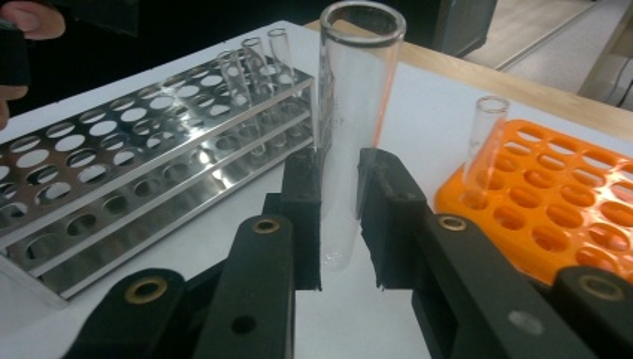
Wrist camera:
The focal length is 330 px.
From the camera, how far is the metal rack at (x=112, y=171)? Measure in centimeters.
20.5
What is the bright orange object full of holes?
It is a test tube rack.
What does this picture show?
A black gripper holds a clear glass test tube above a white surface, with a metal rack on the left and an orange rack on the right.
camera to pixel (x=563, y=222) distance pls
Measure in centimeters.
19.2
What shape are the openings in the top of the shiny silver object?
They are round.
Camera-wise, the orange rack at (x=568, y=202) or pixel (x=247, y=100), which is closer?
orange rack at (x=568, y=202)
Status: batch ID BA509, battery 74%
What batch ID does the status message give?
The batch ID is BA509.
